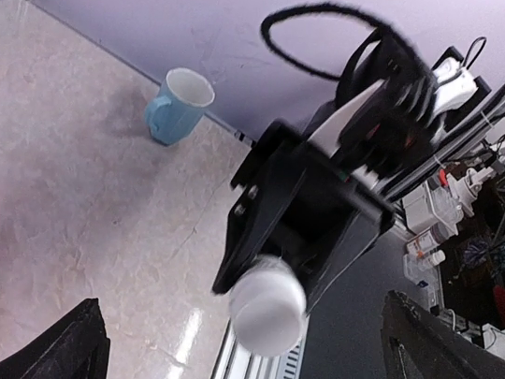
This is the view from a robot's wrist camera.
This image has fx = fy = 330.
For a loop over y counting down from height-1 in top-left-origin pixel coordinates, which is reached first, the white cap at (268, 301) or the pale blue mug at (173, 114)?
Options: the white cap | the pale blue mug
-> the white cap
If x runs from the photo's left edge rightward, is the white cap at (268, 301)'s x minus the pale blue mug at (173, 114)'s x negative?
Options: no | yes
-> no
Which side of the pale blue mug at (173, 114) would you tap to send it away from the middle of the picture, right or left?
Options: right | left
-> right
